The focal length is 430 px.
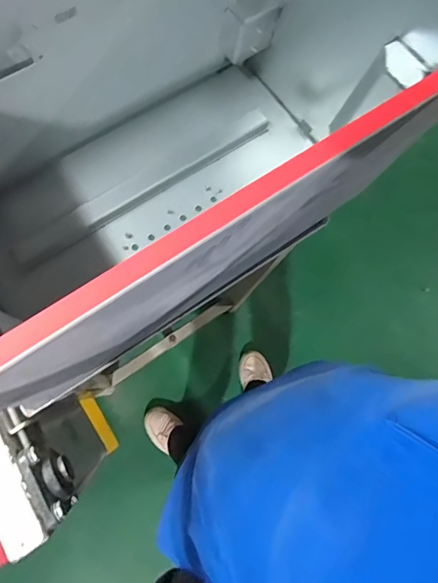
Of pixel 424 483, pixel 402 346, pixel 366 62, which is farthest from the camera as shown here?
pixel 402 346

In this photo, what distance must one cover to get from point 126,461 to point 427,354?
3.263 ft

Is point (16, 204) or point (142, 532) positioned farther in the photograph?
point (142, 532)

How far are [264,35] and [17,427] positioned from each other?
621 millimetres

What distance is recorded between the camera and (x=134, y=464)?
48.95 inches

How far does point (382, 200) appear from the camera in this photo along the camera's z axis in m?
1.234

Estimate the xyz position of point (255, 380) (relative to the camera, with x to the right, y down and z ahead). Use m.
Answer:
(0.089, 0.226, 1.244)

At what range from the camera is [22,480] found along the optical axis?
20.20 inches

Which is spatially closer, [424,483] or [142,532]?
[424,483]

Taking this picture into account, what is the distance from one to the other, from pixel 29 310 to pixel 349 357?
1.156 m

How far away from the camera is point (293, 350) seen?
1.425 meters

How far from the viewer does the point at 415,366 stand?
1492 mm

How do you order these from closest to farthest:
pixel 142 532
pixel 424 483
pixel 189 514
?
pixel 424 483, pixel 189 514, pixel 142 532

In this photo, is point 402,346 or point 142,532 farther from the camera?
point 402,346

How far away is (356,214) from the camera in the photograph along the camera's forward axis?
126.9 centimetres

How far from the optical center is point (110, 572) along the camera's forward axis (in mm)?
1219

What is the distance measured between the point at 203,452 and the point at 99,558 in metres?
0.941

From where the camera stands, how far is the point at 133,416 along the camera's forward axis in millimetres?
1246

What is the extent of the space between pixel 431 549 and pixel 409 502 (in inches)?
0.82

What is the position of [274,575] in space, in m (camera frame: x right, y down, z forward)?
(0.028, 0.158, 0.279)

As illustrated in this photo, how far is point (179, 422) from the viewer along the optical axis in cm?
121.3

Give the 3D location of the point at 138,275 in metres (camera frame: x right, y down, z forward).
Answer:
(-0.055, -0.014, 0.276)

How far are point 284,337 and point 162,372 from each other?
40.6 centimetres
